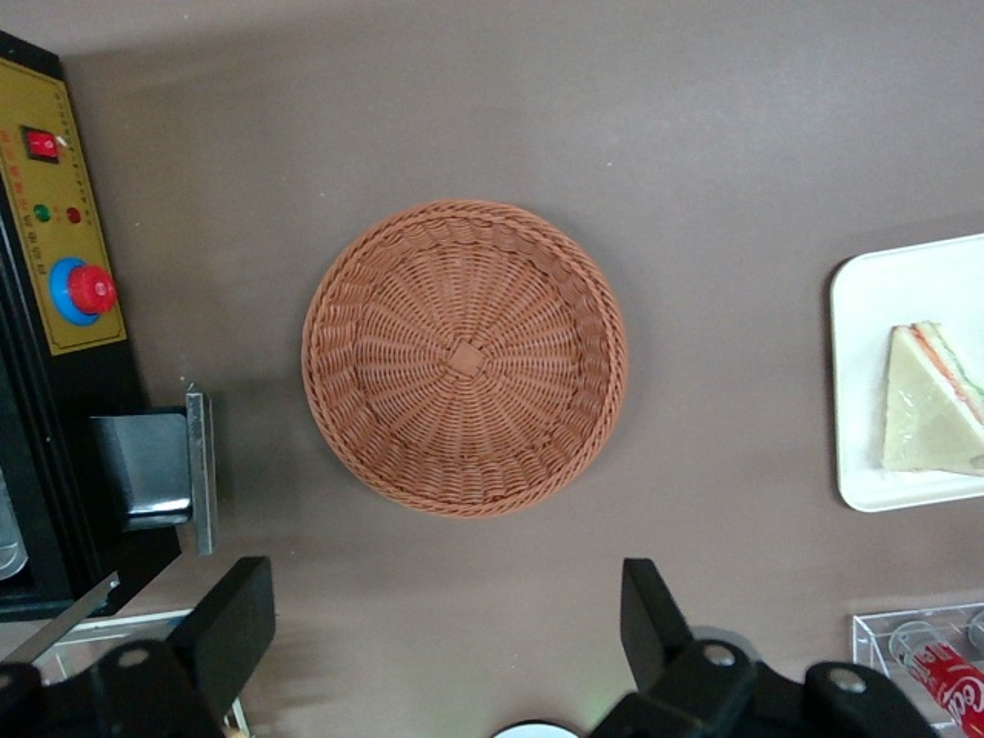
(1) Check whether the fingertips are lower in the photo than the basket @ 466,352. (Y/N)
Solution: Y
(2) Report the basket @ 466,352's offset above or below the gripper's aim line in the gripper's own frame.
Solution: up: 0.7 centimeters
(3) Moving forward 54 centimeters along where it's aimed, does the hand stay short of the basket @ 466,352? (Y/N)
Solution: N
